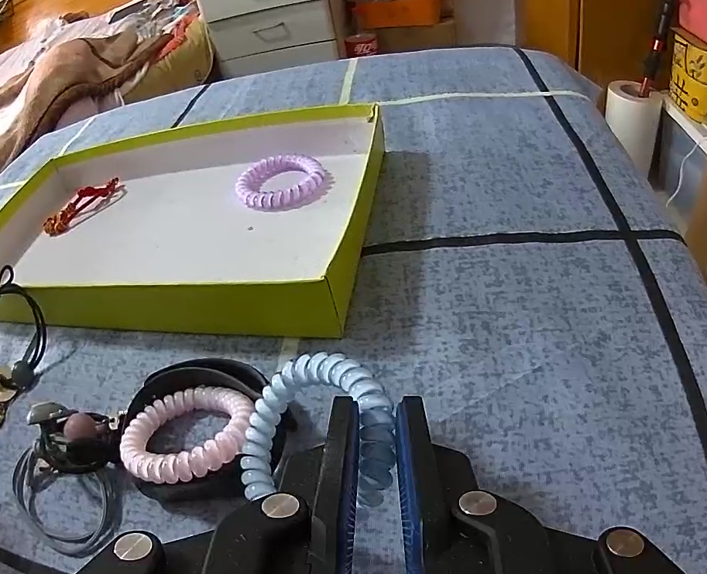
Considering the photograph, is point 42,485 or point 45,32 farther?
point 45,32

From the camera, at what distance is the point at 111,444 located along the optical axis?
0.159 metres

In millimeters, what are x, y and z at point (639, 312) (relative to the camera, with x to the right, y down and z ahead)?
(116, 10, 170)

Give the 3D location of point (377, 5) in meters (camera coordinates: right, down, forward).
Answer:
(0.072, -0.941, 1.392)

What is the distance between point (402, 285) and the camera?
20.5 centimetres

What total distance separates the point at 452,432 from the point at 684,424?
85 mm

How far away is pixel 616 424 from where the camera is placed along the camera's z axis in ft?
0.458

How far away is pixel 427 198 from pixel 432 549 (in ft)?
0.654

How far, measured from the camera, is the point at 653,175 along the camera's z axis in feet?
3.162

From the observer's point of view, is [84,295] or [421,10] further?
[421,10]

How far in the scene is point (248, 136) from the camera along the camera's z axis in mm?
295

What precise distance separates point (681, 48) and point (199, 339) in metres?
1.063

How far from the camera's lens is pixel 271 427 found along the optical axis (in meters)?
0.139

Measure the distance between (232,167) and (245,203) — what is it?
5.5cm

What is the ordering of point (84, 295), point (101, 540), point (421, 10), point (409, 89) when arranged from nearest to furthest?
point (101, 540), point (84, 295), point (409, 89), point (421, 10)

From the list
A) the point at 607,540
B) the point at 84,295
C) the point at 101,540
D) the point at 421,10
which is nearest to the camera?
the point at 607,540

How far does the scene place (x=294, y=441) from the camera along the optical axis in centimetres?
15.8

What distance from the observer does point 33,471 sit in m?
0.162

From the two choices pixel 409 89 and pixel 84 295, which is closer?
pixel 84 295

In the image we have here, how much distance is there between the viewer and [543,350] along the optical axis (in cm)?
16.7

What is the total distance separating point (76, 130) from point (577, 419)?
0.562 metres

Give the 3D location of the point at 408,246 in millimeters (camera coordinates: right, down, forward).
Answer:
(26, -19, 221)

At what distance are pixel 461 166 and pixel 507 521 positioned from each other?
0.730 ft
